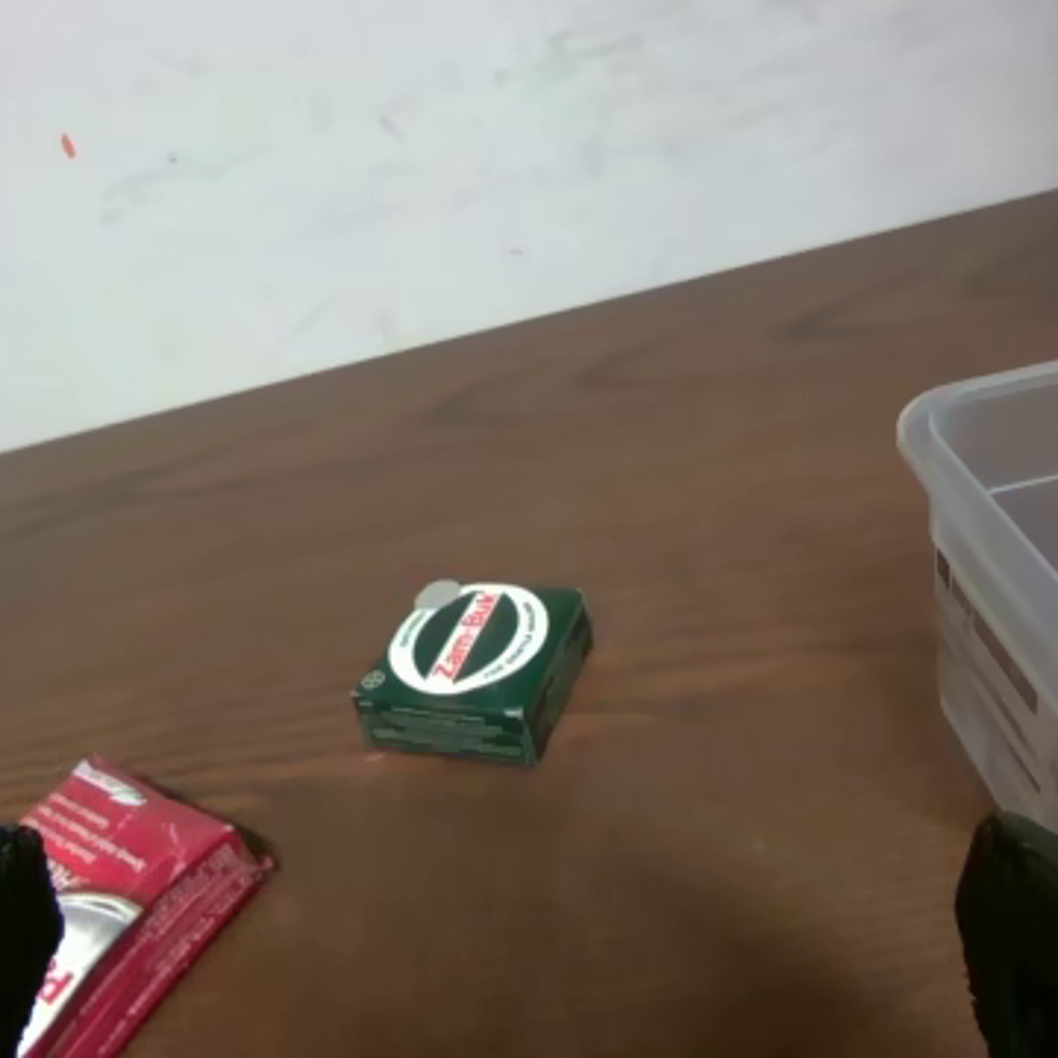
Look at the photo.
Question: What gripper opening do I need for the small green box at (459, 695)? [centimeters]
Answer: 7

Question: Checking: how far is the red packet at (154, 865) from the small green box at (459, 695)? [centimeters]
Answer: 10

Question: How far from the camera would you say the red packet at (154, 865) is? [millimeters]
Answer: 270

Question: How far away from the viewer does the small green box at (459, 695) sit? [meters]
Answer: 0.31

